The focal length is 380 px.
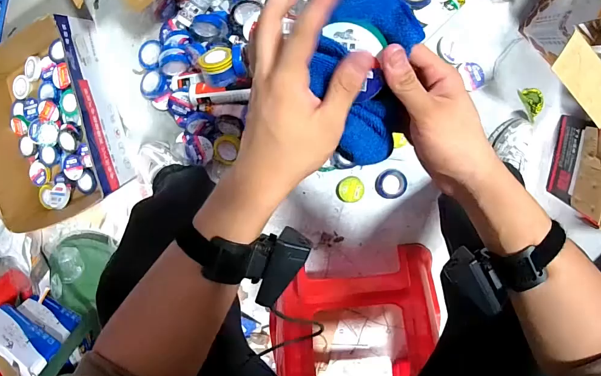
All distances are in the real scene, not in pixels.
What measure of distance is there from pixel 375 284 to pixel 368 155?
2.261ft

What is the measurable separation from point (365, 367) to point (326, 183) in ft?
2.042

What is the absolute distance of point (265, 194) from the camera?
0.280 m

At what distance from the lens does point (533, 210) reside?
0.848ft

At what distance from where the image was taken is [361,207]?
0.883 meters

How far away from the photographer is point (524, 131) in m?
0.765

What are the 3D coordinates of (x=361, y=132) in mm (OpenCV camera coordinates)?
(50, -46, 305)

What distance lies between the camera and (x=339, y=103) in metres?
0.264

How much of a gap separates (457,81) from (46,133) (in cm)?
96.7

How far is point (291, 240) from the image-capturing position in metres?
0.309

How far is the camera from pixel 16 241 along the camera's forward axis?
0.918 metres

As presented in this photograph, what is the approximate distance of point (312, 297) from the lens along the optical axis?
791 millimetres

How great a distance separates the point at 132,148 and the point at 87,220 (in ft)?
0.984

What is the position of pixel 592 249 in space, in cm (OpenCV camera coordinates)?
(92.4, 18.0, 90.6)

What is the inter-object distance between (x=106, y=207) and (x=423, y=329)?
879 millimetres

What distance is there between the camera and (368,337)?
102.4cm

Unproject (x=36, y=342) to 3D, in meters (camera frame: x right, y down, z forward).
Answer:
(-0.753, 0.425, 0.798)
